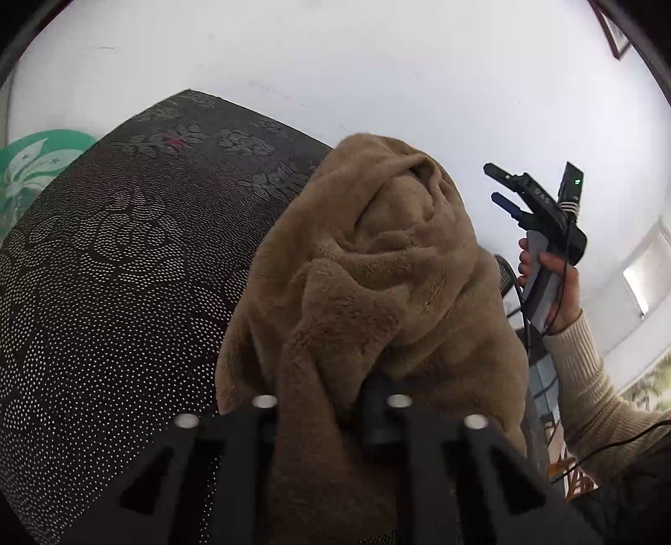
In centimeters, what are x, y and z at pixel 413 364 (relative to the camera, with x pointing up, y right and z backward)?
(-3.1, 3.1, -9.3)

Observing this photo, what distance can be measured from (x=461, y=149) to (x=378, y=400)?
2.283 ft

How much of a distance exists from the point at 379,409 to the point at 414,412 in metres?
0.011

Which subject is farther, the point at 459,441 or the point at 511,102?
the point at 511,102

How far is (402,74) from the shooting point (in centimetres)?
42.5

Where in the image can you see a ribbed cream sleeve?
(587, 369)

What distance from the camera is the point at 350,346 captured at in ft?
0.260

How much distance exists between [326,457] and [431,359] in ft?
0.183

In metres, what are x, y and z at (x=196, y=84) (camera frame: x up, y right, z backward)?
(0.478, -0.328, -0.406)

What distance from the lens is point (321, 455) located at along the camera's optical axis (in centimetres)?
6.1

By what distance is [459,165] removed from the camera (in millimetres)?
585

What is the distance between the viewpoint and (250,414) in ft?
0.227

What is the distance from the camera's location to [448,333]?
0.307 feet

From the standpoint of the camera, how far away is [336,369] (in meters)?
0.079

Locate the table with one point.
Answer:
(109, 268)

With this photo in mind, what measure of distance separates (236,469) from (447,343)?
86 millimetres

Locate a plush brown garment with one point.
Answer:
(378, 268)

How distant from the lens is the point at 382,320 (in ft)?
0.262

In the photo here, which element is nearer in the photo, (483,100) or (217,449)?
(217,449)

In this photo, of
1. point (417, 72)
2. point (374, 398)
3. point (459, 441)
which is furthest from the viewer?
point (417, 72)
